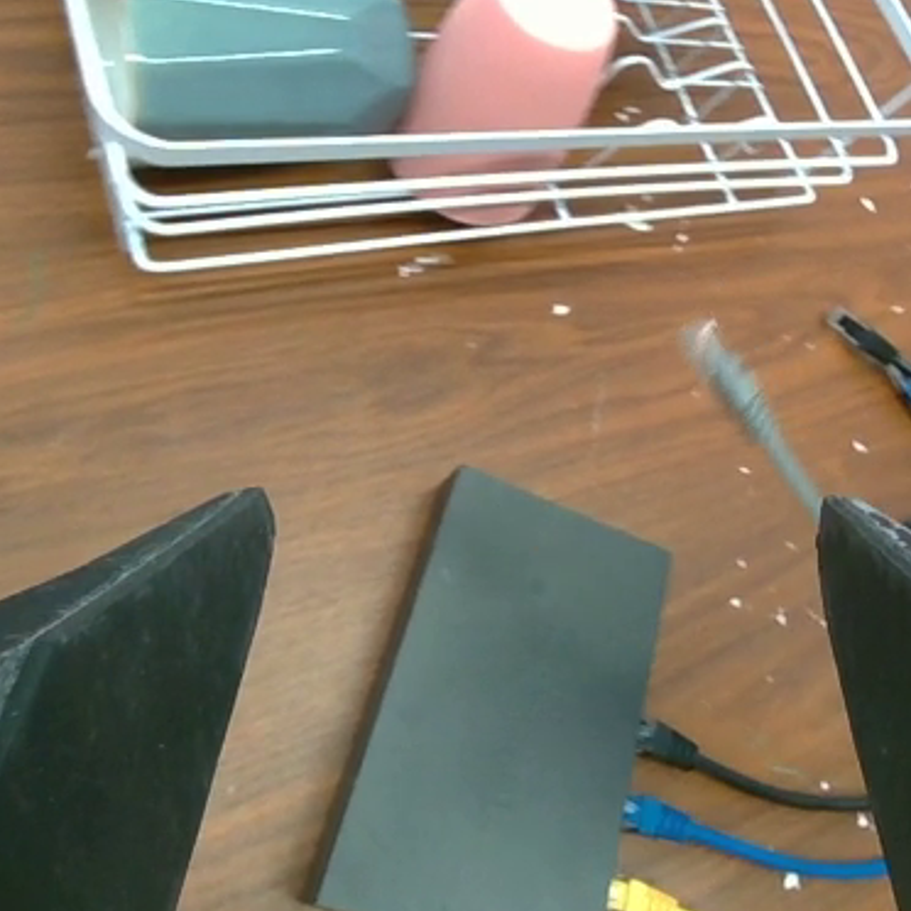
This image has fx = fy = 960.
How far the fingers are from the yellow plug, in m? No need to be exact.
0.26
